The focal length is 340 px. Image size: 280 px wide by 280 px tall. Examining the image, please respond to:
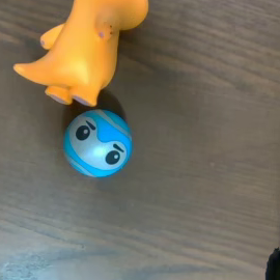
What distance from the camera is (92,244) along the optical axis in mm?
309

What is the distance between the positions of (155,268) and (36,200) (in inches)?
5.06

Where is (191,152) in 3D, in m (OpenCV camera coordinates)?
(0.050, 0.013, 0.341)

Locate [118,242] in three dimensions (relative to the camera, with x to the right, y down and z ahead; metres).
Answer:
(-0.020, 0.096, 0.314)

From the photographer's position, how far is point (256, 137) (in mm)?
357

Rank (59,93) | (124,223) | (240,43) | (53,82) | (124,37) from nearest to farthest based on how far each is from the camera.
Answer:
(53,82)
(59,93)
(124,223)
(124,37)
(240,43)

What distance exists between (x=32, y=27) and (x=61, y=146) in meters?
0.125

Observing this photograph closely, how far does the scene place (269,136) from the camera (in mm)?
360

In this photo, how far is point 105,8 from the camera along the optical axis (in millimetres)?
285

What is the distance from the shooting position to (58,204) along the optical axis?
1.012 feet

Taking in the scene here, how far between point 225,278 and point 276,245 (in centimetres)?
6.1

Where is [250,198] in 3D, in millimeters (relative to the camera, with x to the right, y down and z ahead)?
(108, 59, 345)

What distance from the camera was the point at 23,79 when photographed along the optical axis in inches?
12.62

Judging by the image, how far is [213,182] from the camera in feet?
1.119

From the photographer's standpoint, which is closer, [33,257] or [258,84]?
[33,257]

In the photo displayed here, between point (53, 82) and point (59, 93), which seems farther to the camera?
point (59, 93)

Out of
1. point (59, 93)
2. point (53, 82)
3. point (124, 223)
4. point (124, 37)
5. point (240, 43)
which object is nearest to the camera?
point (53, 82)

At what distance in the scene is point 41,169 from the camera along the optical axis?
12.22 inches

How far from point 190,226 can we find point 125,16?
204 mm

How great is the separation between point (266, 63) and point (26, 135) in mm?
261

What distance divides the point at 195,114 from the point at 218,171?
0.201 feet

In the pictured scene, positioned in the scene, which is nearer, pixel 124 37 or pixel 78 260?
pixel 78 260

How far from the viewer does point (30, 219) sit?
0.301m
